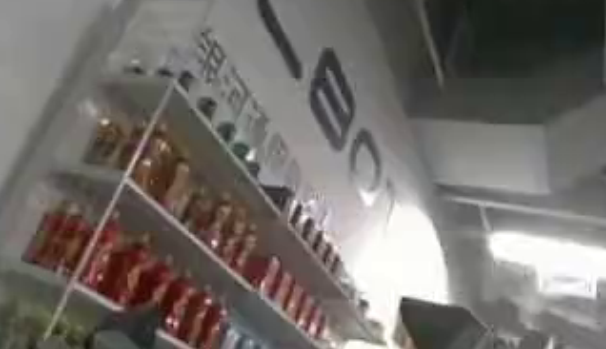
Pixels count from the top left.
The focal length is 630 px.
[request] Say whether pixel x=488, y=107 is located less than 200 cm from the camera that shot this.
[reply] no
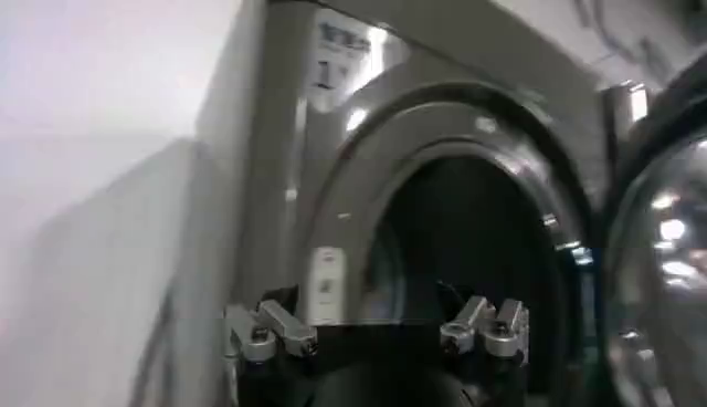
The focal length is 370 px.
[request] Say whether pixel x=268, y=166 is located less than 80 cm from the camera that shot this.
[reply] yes
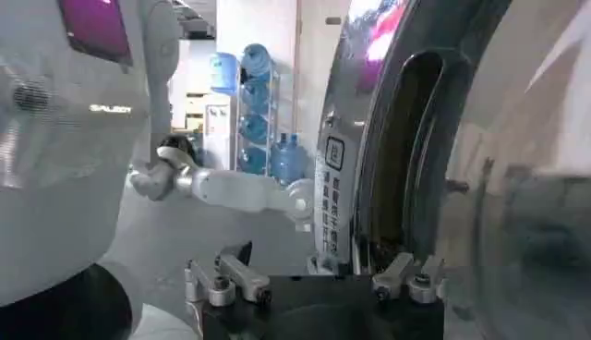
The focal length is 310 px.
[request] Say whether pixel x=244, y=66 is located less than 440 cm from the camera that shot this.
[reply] yes
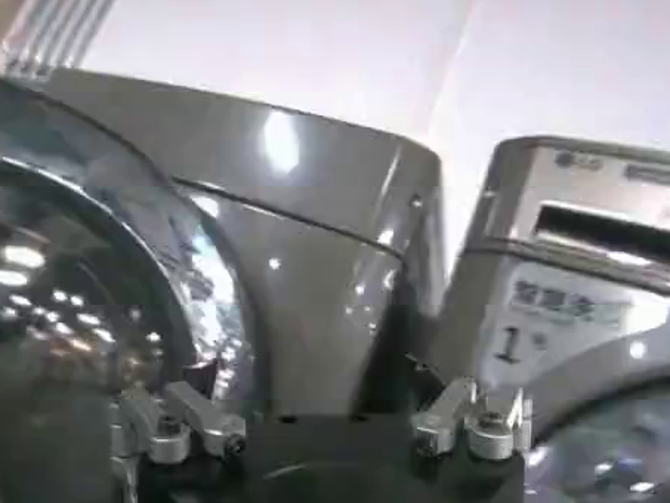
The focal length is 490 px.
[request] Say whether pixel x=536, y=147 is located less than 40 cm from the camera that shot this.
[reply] no
